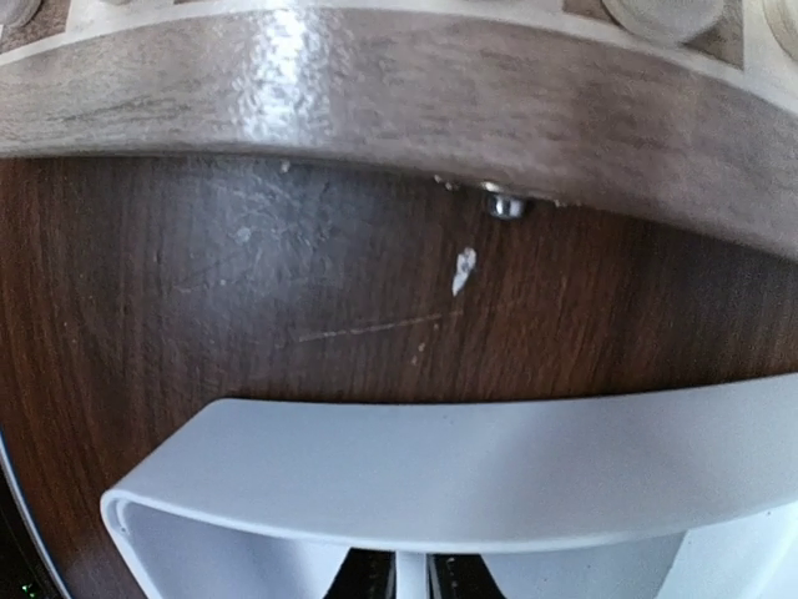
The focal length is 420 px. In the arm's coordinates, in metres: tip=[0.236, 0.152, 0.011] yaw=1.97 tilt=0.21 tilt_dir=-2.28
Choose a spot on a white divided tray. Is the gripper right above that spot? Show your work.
White divided tray: pixel (661, 496)
Where the gripper would land: (414, 508)
Offset right in the picture: about 0.041 m
Offset up in the picture: about 0.031 m
Picture right, in the arm's axes = (cos(yaw), sin(yaw)) = (cos(1.97), sin(1.97)) = (-0.389, 0.921)
Picture up, in the arm's axes = (-sin(yaw), cos(yaw)) = (-0.921, -0.389)
Move = offset right * picture right + offset up * picture up = 0.041 * (-0.389, 0.921) + 0.031 * (-0.921, -0.389) = (-0.044, 0.026) m
New position = tip + move = (0.236, 0.152) + (-0.044, 0.026) = (0.192, 0.178) m
Distance to move = sqrt((-0.044)^2 + 0.026^2) = 0.051 m
Lined up (within 0.02 m)? 0.051 >= 0.02, so no
